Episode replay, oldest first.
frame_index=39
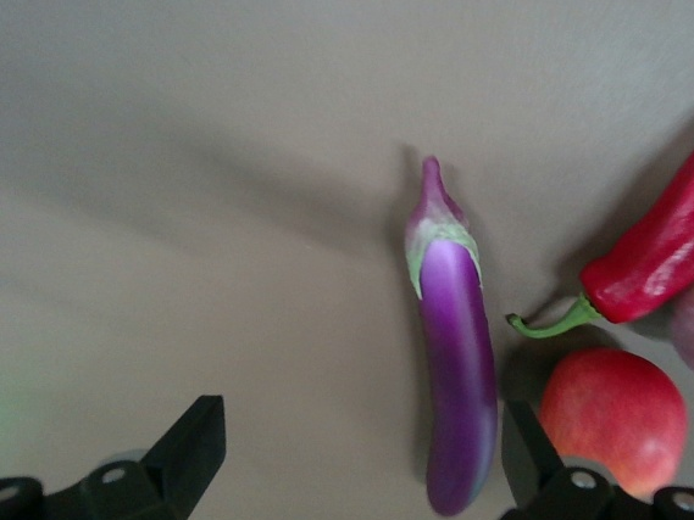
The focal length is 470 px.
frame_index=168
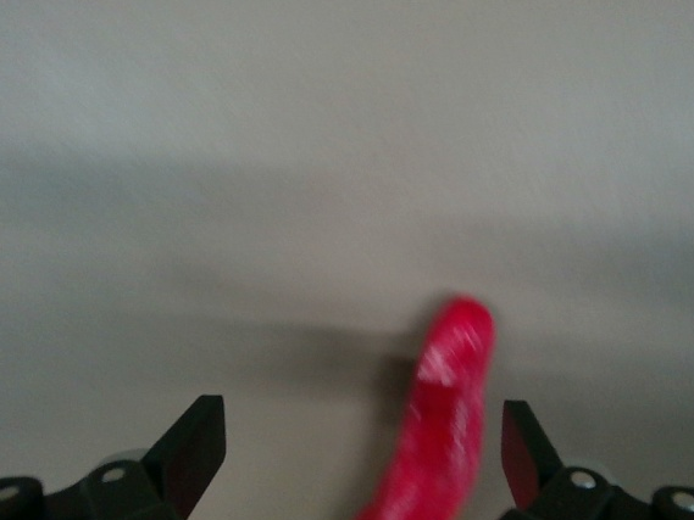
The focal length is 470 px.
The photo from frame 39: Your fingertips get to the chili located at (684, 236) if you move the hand 15 centimeters right, 6 centimeters up and 6 centimeters forward.
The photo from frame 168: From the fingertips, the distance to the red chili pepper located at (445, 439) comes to 4 centimeters.
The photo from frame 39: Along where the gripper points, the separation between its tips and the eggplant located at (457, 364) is 10 centimeters.
